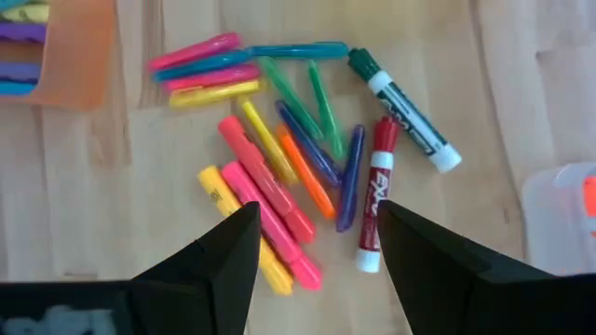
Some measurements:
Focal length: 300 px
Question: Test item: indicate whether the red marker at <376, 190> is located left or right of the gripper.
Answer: Right.

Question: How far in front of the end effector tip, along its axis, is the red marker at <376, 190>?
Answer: ~11.7 centimetres.

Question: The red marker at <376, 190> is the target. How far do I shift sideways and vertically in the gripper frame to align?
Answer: 5.2 centimetres right, then 4.5 centimetres down.

